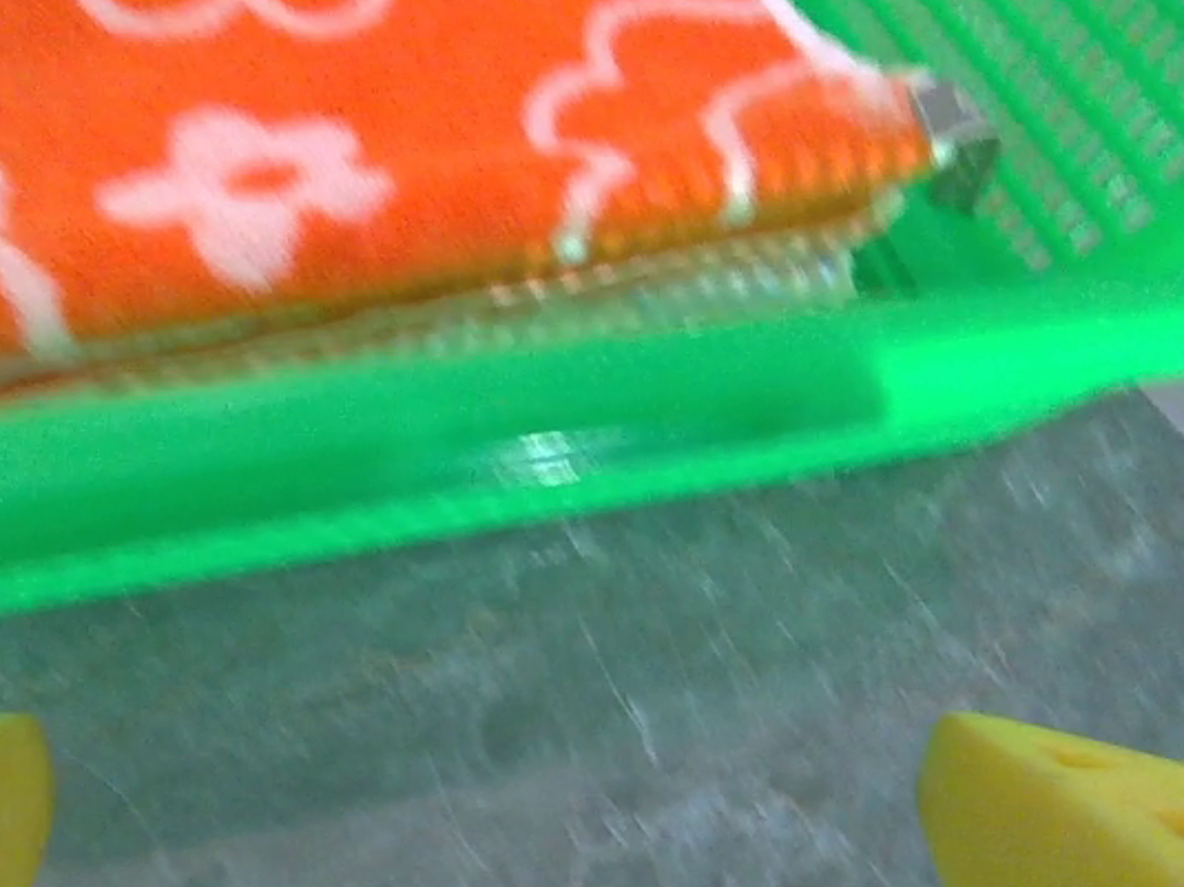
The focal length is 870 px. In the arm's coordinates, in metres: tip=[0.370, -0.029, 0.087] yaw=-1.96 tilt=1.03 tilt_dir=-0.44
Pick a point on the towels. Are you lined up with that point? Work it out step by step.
Towels: at (279, 131)
Spot straight below the gripper: (453, 849)
Offset right in the picture ≈ -0.039 m
Offset up in the picture ≈ 0.120 m
Picture right, in the arm's axes = (cos(yaw), sin(yaw)) = (cos(-1.96), sin(-1.96)) = (-0.379, -0.925)
Picture up, in the arm's axes = (-sin(yaw), cos(yaw)) = (0.925, -0.379)
Move = offset right · picture right + offset up · picture up = -0.039 · (-0.379, -0.925) + 0.120 · (0.925, -0.379) = (0.126, -0.009) m
Target = tip + move = (0.370, -0.029) + (0.126, -0.009) = (0.496, -0.038) m
Length of the move = √(0.126² + (-0.009)²) = 0.126 m
Lined up (within 0.02 m)? 0.126 ≥ 0.02, so no
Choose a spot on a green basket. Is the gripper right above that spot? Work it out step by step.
Green basket: at (324, 494)
Spot straight below the gripper: (453, 849)
Offset right in the picture ≈ -0.019 m
Offset up in the picture ≈ 0.022 m
Picture right, in the arm's axes = (cos(yaw), sin(yaw)) = (cos(-1.96), sin(-1.96)) = (-0.379, -0.925)
Picture up, in the arm's axes = (-sin(yaw), cos(yaw)) = (0.925, -0.379)
Move = offset right · picture right + offset up · picture up = -0.019 · (-0.379, -0.925) + 0.022 · (0.925, -0.379) = (0.028, 0.009) m
Target = tip + move = (0.370, -0.029) + (0.028, 0.009) = (0.398, -0.020) m
Length of the move = √(0.028² + 0.009²) = 0.029 m
Lined up (within 0.02 m)? 0.029 ≥ 0.02, so no
